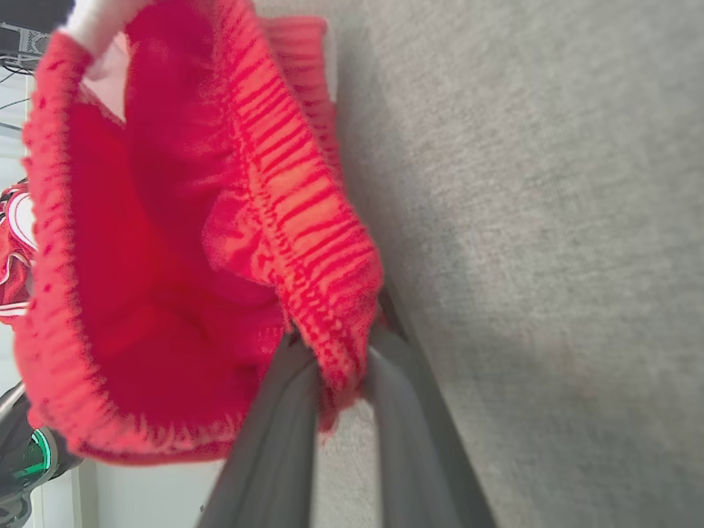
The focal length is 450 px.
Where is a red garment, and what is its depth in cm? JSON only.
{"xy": [208, 249], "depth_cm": 10.8}
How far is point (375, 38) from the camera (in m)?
0.099
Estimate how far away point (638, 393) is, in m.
0.070
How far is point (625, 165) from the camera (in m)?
0.066
